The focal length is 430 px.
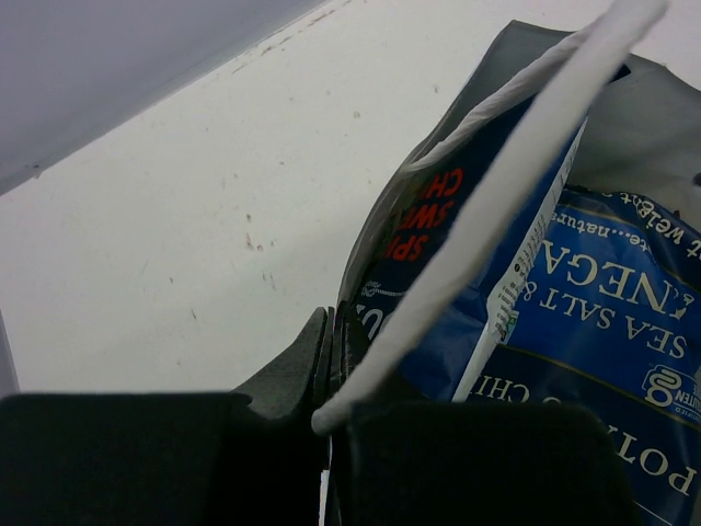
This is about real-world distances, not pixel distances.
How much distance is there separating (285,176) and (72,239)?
26.1 centimetres

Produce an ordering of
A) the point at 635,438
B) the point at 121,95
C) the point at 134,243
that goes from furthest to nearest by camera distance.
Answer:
1. the point at 121,95
2. the point at 134,243
3. the point at 635,438

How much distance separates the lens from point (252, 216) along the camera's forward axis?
45.6cm

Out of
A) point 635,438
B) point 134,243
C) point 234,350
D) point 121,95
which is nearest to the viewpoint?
point 635,438

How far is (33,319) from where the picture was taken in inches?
18.56

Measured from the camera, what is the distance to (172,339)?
17.20 inches

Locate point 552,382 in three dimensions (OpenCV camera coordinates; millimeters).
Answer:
(77, 46, 168)

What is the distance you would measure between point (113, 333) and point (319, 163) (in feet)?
0.932

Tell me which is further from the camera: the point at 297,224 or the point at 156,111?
the point at 156,111

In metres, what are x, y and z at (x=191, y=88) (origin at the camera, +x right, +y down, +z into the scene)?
(-0.202, -0.217, 0.515)

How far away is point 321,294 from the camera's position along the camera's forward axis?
0.420 metres

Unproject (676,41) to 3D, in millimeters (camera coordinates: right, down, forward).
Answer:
(320, -226, 424)

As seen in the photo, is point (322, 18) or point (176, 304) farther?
point (322, 18)

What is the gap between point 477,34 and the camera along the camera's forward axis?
46.5 centimetres

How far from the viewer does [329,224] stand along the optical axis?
438 mm

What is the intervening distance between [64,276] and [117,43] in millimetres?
269

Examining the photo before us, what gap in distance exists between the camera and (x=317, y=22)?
50.7 centimetres

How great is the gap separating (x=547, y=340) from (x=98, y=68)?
1.816 feet

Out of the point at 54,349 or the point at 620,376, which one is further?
the point at 54,349

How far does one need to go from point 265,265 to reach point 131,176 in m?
0.207

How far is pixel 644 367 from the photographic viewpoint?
16.7 cm

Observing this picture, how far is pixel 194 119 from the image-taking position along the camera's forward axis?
1.646 ft

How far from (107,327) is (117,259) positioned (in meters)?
0.075
